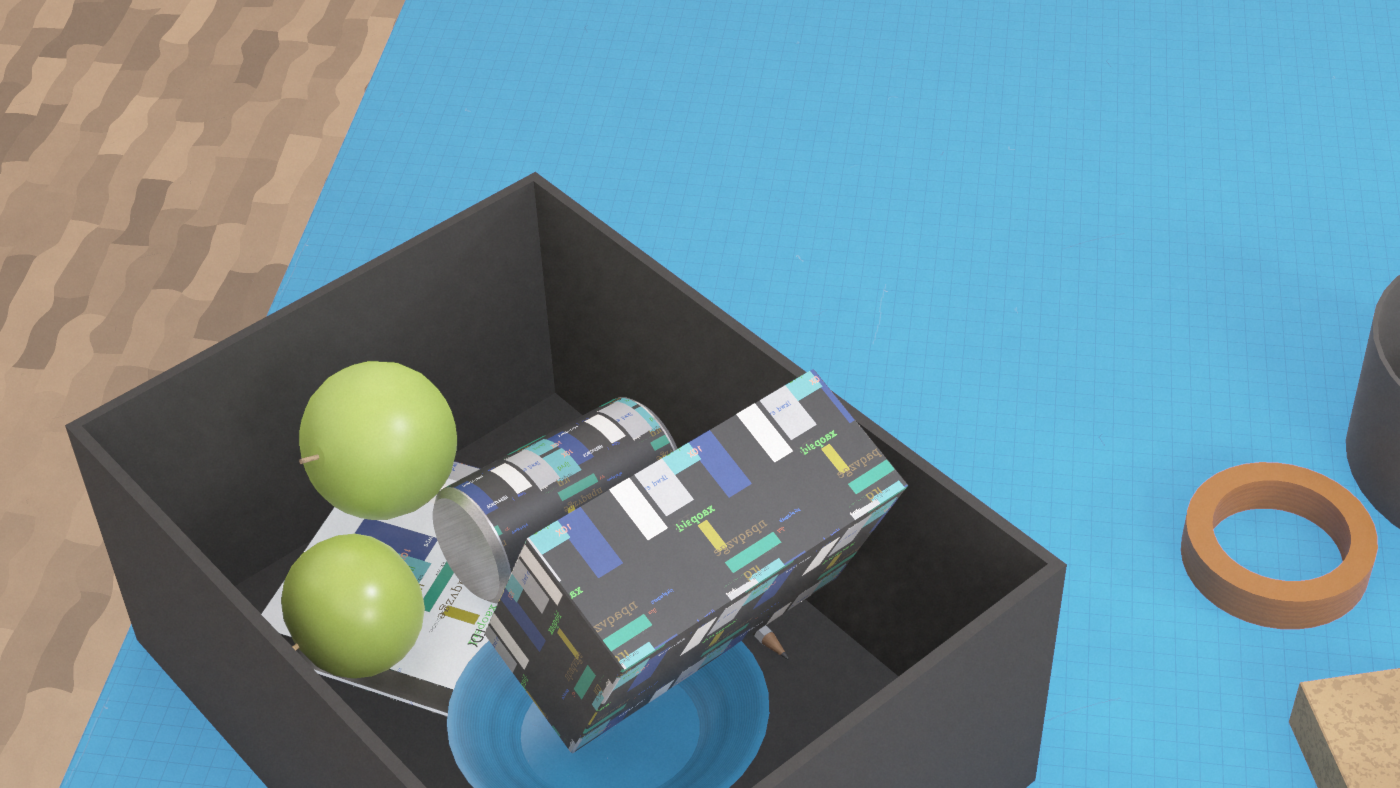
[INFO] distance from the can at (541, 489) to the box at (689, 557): 16 centimeters
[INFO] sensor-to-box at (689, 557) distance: 94 centimeters
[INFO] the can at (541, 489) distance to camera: 107 centimeters
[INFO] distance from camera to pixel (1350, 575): 115 centimeters
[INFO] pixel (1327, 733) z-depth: 107 centimeters
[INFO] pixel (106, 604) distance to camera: 211 centimeters
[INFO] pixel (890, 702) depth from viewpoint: 92 centimeters
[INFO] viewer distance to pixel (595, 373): 125 centimeters
